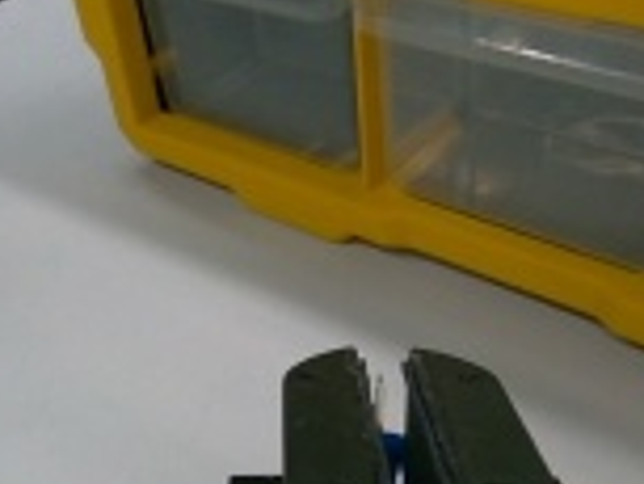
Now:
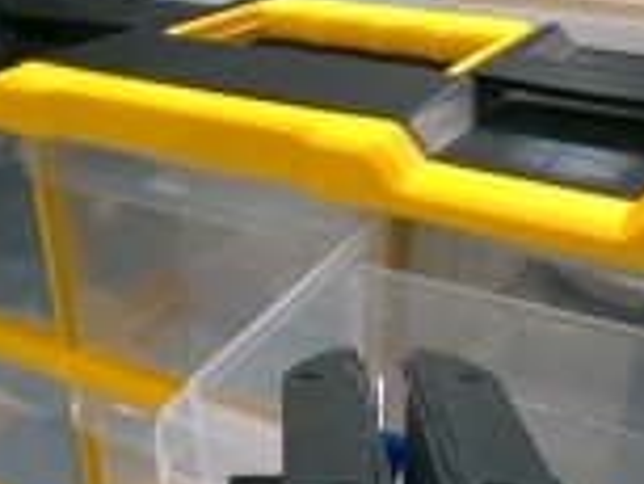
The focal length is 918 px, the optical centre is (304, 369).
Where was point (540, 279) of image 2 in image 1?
out of view
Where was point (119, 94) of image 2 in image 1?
out of view
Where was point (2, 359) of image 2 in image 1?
out of view
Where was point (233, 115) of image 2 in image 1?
out of view
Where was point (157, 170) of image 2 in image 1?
out of view
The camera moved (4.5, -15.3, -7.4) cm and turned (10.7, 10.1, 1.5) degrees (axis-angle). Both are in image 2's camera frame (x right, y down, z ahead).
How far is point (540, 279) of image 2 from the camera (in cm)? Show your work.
Match in image 1: out of view, so can't triangulate
Depth by eye ~ 22.0 cm
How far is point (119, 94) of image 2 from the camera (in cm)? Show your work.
Match in image 1: out of view, so can't triangulate
Depth by eye ~ 25.3 cm
